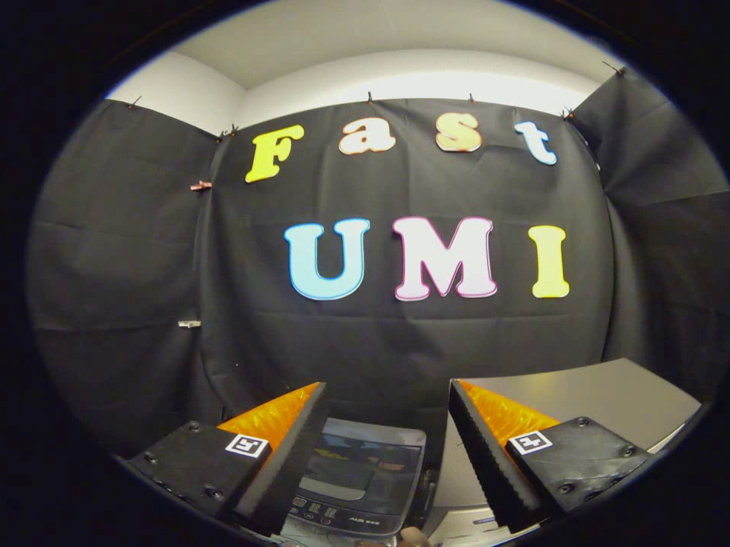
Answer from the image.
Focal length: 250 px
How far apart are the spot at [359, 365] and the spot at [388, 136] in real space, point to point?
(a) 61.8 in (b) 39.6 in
b
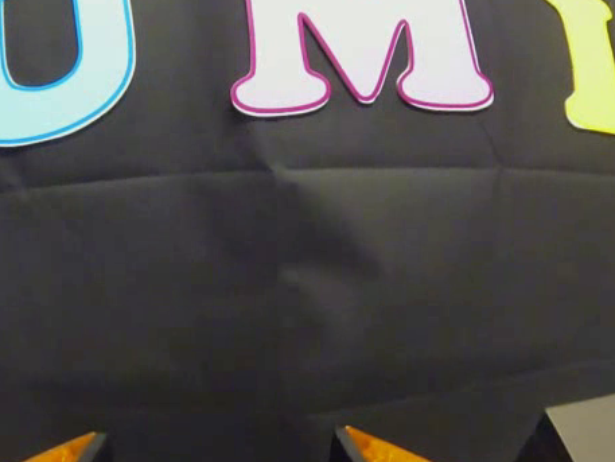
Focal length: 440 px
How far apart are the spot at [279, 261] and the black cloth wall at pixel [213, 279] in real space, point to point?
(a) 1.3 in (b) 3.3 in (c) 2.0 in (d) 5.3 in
b
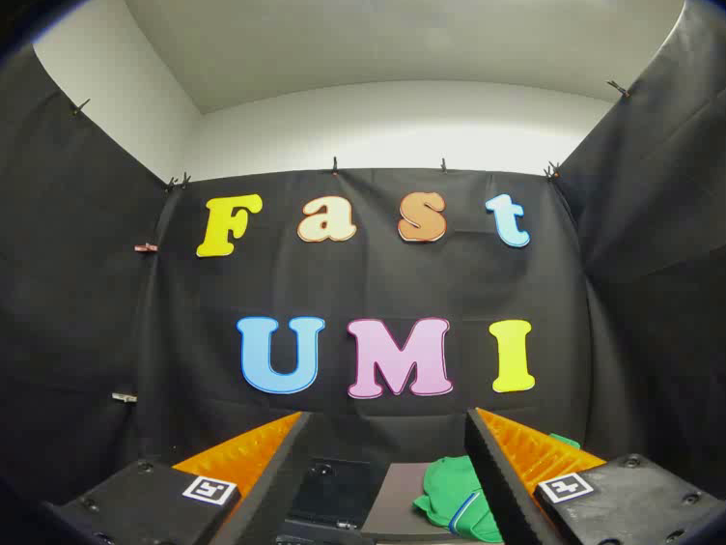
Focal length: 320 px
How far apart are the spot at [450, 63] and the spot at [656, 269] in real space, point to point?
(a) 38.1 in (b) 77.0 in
b
